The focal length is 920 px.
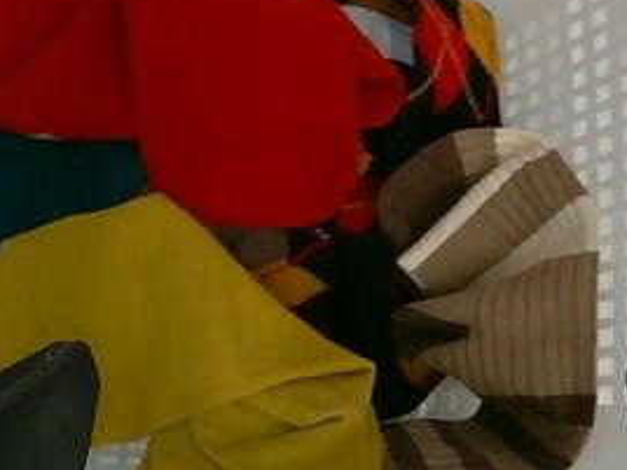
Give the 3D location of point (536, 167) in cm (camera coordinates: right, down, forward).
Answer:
(8.6, -2.6, 35.0)

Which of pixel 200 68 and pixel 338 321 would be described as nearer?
pixel 200 68

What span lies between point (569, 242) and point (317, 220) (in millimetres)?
94

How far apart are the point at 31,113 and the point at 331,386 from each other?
141 mm

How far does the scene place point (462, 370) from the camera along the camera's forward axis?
0.34 metres

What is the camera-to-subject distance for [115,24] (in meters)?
0.32

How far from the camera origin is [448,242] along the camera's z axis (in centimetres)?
35.7

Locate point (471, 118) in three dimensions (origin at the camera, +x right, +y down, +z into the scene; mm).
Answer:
(65, -48, 376)

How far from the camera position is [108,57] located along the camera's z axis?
32.1 cm

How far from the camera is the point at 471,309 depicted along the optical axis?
341 mm

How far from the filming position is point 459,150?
0.36 metres

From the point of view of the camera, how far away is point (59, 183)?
1.052 feet

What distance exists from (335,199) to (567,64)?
0.370 feet

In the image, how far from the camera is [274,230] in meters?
0.34

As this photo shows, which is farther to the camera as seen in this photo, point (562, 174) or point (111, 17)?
point (562, 174)

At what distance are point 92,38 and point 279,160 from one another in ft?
0.25

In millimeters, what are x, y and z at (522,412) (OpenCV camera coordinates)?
(79, 67, 342)

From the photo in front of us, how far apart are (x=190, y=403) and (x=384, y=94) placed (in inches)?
5.37

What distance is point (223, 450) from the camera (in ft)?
0.95

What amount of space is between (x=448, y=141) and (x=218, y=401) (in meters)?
0.14

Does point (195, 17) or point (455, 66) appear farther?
point (455, 66)
